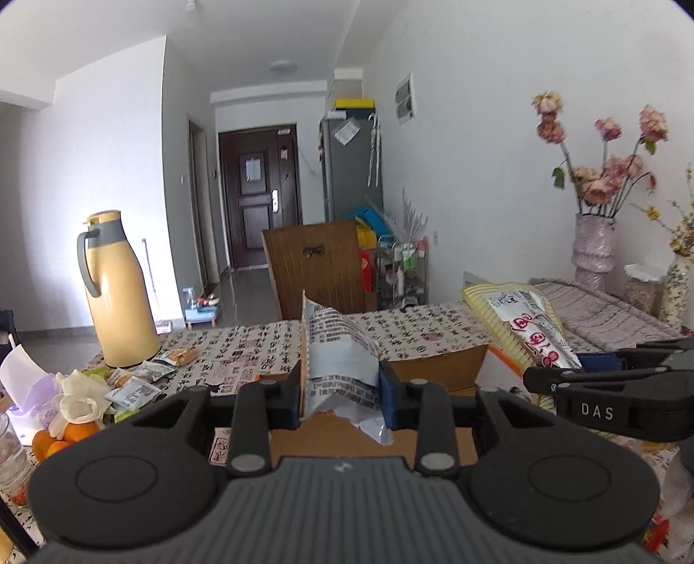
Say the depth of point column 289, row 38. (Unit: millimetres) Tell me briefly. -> Relative to the camera, point column 289, row 38 sits at a depth of 2511 mm.
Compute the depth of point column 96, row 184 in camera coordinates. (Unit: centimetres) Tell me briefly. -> In this image, the depth of point column 96, row 184 is roughly 213.9 cm.
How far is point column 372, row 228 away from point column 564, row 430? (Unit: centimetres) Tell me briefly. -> Straight-line distance, point column 372, row 228 to point column 564, row 430: 281.4 cm.
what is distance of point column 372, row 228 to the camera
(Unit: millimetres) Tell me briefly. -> Point column 372, row 228 appears at a camera distance of 2810 mm.
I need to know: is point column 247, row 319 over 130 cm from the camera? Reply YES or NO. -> YES.
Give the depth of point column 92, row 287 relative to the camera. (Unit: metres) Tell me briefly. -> The camera is separated from point column 92, row 287 by 0.468 m.
